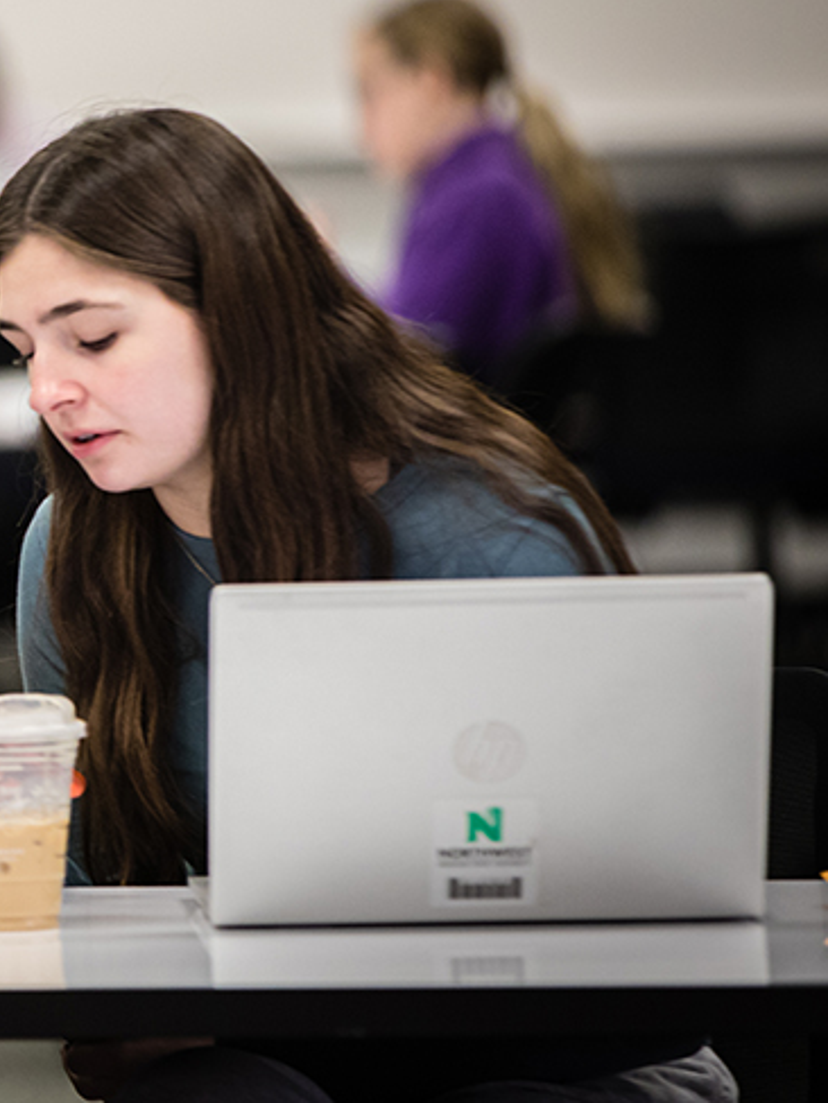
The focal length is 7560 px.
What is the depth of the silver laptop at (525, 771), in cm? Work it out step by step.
Endpoints: (209, 757), (770, 746)
True size ~ 32.8 cm
Size in the image = sqrt((770 - 209)**2 + (757 - 746)**2) = 561 px
Distance = focal length * true size / size in the image = 7560 * 32.8 / 561 = 442.0 cm
